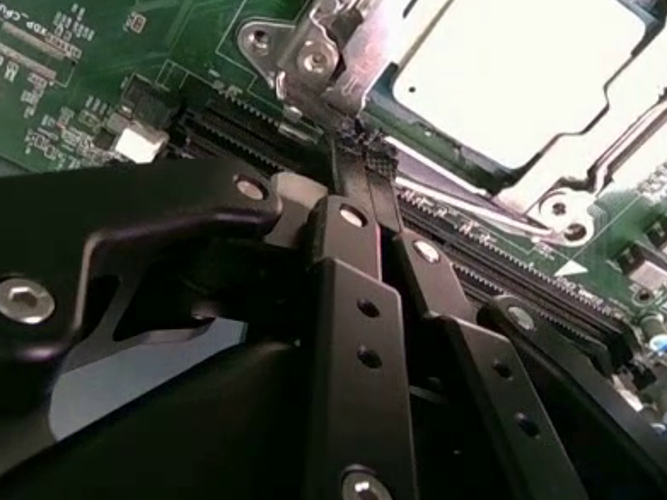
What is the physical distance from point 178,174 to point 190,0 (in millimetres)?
58

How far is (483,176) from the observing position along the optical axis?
165 mm

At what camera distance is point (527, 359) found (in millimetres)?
112

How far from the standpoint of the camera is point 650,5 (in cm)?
13.9

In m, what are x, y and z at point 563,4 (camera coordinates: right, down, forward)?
(0.046, -0.050, 0.135)

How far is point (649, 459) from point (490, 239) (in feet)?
0.294

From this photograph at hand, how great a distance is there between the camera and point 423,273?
11.9 centimetres

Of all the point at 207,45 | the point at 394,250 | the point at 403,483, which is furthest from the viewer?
the point at 207,45

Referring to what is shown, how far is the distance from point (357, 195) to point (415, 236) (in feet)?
0.046

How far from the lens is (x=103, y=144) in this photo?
0.538 ft

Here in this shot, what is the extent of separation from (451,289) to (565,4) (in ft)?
0.211

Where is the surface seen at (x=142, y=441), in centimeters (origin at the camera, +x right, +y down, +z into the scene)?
(-1.9, 1.9, 6.8)

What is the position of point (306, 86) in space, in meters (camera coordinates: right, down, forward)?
(-0.006, -0.037, 0.150)

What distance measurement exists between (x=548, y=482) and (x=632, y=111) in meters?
0.102

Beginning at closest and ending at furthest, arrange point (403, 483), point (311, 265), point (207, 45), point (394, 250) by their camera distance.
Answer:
point (403, 483) < point (311, 265) < point (394, 250) < point (207, 45)

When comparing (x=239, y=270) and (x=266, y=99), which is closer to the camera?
(x=239, y=270)

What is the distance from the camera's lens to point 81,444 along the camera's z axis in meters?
0.065

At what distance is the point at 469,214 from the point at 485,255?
0.012 metres

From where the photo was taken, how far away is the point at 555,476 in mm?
80

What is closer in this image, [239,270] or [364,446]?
[364,446]

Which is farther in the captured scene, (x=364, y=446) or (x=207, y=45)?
(x=207, y=45)

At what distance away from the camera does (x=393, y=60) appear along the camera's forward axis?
143 millimetres

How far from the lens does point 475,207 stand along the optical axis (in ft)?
0.560
